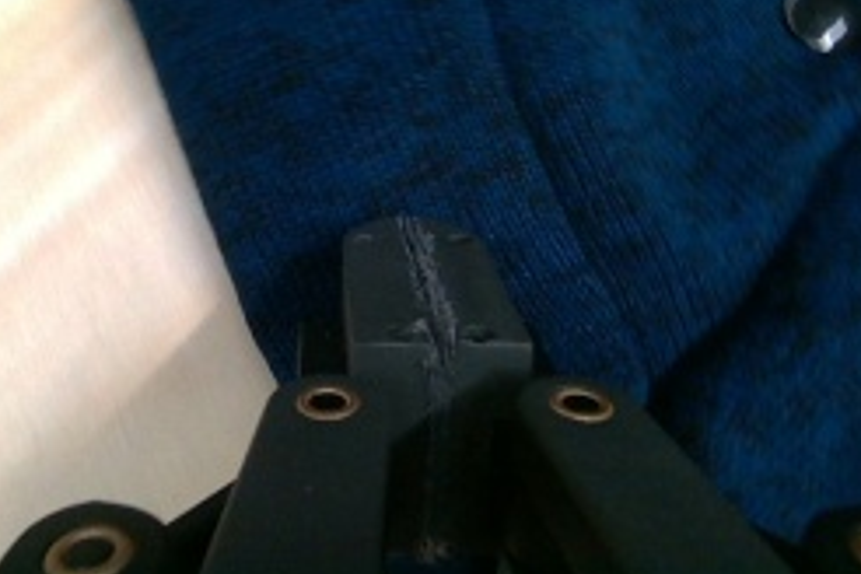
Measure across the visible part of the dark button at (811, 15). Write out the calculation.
True size ≈ 1.3 cm
Edges: (785, 15), (859, 15)
Size in pixels = 859 - 785 = 74 px
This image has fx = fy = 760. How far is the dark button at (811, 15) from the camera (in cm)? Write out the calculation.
Depth = focal length · true size / size in pixels = 760 · 1.3 / 74 = 13.4 cm
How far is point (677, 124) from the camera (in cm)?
11.1
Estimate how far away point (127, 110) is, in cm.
12.2
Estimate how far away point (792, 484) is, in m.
0.093
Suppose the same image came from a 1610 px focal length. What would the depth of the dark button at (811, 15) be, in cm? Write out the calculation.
Depth = focal length · true size / size in pixels = 1610 · 1.3 / 74 = 28.3 cm
